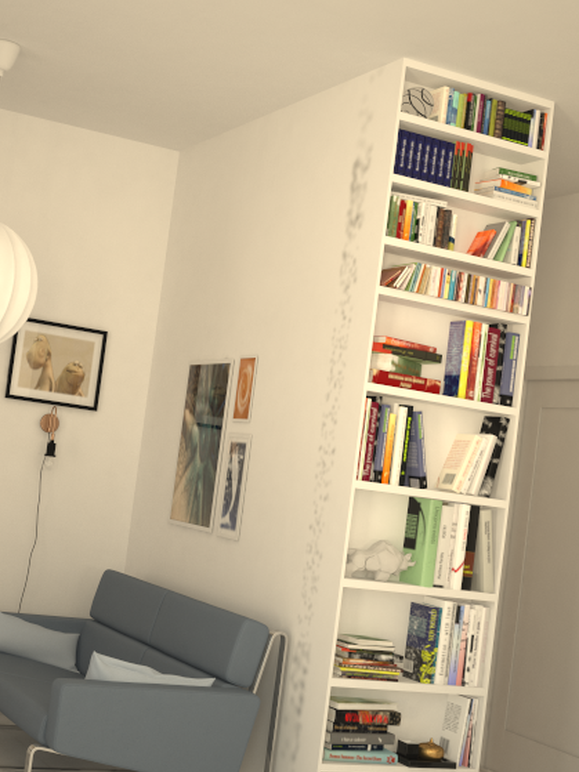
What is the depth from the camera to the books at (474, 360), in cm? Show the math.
Edge pixels: (477, 322), (468, 399)
Real size across the line of sight ~ 30.1 cm
Size in pixels = sqrt((477 - 468)**2 + (399 - 322)**2) = 78 px
Focal length ~ 1230 px
Distance = focal length * real size / size in pixels = 1230 * 30.1 / 78 = 474.7 cm
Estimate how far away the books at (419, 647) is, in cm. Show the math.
Edge pixels: (426, 603), (417, 681)
Real size across the line of sight ~ 30.2 cm
Size in pixels = sqrt((426 - 417)**2 + (681 - 603)**2) = 79 px
Distance = focal length * real size / size in pixels = 1230 * 30.2 / 79 = 470.2 cm
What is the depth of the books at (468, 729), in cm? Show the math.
Edge pixels: (473, 699), (463, 765)
Real size across the line of sight ~ 25.7 cm
Size in pixels = sqrt((473 - 463)**2 + (765 - 699)**2) = 67 px
Distance = focal length * real size / size in pixels = 1230 * 25.7 / 67 = 471.8 cm
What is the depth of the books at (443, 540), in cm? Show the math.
Edge pixels: (448, 503), (440, 587)
Real size across the line of sight ~ 32.1 cm
Size in pixels = sqrt((448 - 440)**2 + (587 - 503)**2) = 84 px
Distance = focal length * real size / size in pixels = 1230 * 32.1 / 84 = 470.0 cm
